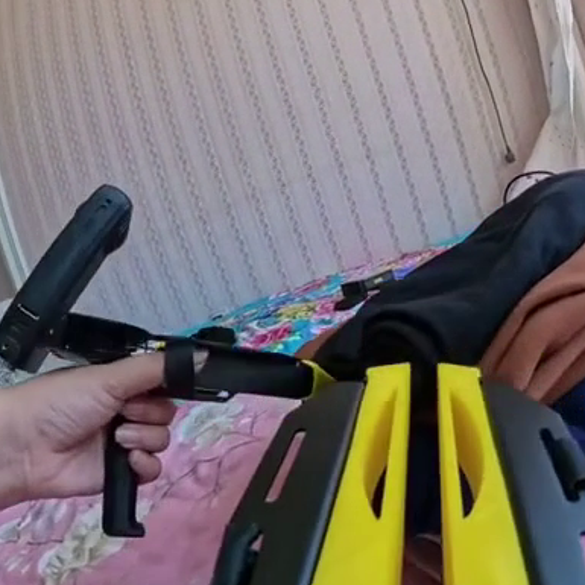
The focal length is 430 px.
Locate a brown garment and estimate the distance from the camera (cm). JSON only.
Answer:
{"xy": [578, 294], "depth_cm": 19.3}

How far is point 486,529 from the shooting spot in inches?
2.37

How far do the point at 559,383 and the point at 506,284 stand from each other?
7.8cm

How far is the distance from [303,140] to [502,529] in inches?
80.55

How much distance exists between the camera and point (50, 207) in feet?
7.534

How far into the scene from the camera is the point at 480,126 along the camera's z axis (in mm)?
1770

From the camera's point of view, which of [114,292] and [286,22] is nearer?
[286,22]

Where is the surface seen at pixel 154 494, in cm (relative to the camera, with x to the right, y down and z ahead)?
(-19.8, 25.5, 52.9)

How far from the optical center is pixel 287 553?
6.5 cm

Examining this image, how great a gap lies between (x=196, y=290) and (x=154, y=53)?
48.48 inches

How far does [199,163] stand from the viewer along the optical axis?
2089 mm

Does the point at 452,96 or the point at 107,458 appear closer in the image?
the point at 107,458

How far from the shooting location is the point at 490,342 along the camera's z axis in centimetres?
18.1

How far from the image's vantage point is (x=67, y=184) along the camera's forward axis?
7.398 ft

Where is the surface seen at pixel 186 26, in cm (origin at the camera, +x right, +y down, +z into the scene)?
(-60.3, -132.3, 198.8)

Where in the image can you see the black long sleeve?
(474, 262)

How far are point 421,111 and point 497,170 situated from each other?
0.443 meters

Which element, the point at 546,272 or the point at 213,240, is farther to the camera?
the point at 213,240

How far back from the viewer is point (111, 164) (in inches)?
85.98
